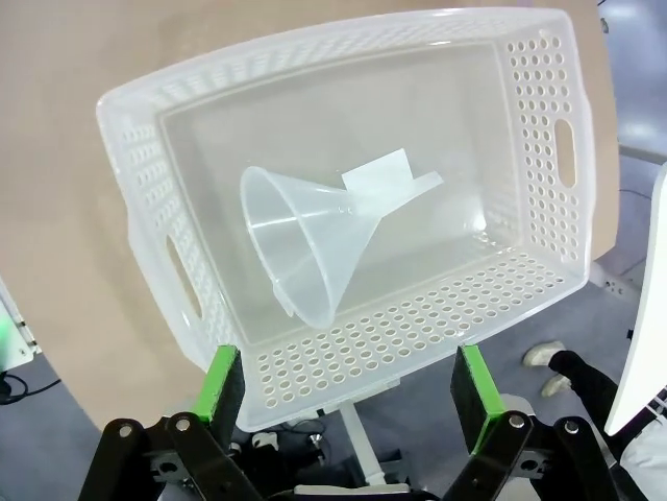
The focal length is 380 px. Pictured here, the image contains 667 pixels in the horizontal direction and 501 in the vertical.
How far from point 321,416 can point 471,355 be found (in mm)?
1545

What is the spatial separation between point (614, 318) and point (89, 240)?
259.8 centimetres

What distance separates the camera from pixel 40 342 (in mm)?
238

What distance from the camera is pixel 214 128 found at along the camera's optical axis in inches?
8.99

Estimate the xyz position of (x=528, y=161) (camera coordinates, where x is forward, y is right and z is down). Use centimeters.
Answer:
(28.1, 16.2, -8.0)

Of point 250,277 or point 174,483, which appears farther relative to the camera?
point 250,277

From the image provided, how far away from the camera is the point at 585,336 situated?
183.3 cm

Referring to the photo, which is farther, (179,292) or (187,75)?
(179,292)

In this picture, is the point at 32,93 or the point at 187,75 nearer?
the point at 187,75

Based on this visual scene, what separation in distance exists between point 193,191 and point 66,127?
10.5cm

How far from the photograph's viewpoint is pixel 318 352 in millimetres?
275

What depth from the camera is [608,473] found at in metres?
0.063

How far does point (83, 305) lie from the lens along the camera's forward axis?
241 millimetres

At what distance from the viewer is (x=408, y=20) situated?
0.167 metres

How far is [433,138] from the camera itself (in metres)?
0.268

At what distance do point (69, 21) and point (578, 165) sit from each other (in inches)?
14.72

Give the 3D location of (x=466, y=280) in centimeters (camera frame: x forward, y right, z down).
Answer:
(30.7, 11.2, 1.9)

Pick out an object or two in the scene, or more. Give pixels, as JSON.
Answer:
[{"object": "clear funnel", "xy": [301, 246]}]
